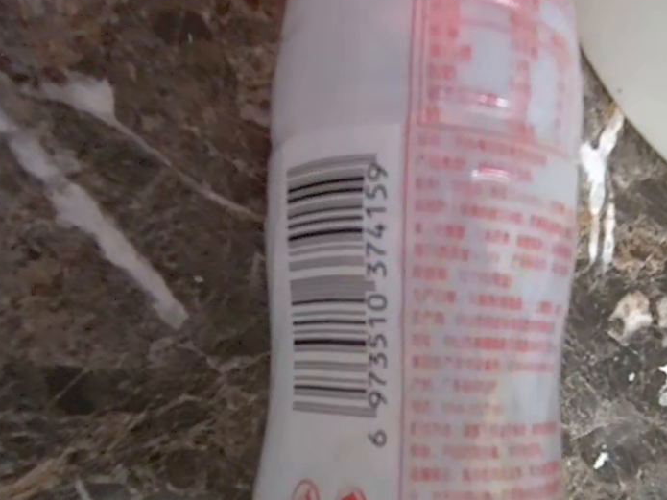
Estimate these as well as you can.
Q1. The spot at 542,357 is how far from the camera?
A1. 9.5 cm

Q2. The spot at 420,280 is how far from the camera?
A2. 9.2 cm

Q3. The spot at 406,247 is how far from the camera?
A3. 9.3 cm

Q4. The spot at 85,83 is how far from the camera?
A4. 12.9 cm

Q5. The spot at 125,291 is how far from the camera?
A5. 12.9 cm

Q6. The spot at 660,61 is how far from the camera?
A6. 15.0 cm

